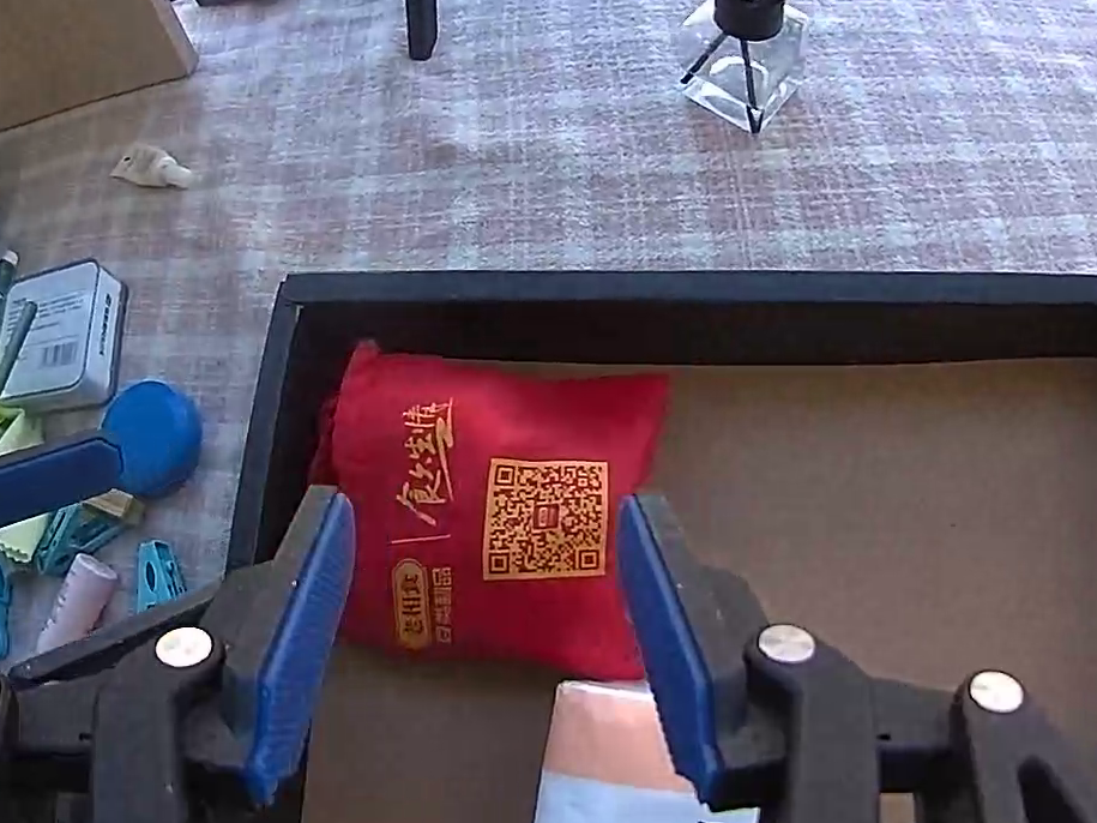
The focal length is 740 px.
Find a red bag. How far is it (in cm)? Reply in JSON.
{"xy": [483, 486], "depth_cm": 21.2}
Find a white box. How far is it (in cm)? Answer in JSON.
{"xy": [71, 350], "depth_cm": 29.9}
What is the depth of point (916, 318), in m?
0.216
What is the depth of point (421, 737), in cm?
22.6
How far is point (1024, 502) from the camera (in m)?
0.212
